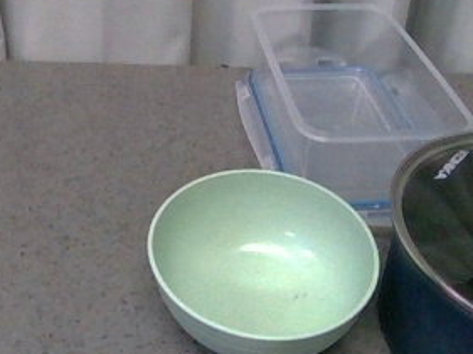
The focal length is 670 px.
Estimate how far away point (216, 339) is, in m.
0.35
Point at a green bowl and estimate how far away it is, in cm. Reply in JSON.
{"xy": [263, 258], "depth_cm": 44.1}
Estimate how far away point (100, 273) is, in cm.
44.9
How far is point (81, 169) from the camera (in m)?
0.55
